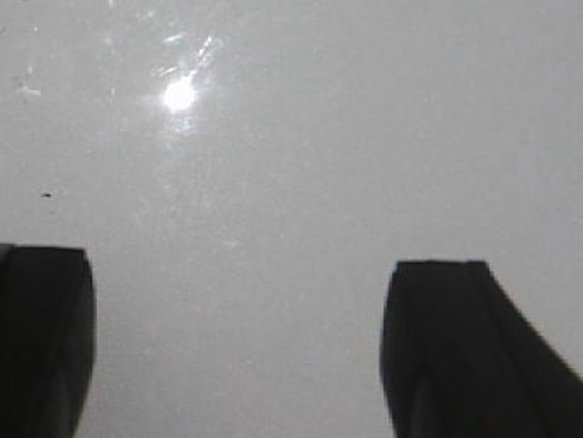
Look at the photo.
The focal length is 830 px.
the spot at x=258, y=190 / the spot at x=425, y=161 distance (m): 0.064
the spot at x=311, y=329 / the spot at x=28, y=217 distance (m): 0.112
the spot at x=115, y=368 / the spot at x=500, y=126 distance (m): 0.167
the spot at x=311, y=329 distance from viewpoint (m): 0.294
